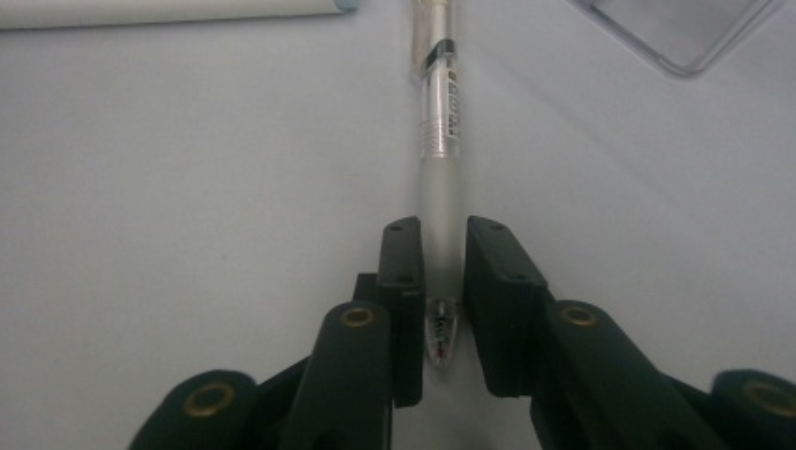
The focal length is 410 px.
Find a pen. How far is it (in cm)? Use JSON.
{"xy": [434, 45], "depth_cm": 13.4}
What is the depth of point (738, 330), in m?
0.10
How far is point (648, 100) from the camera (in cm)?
13.1
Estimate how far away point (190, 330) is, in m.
0.11
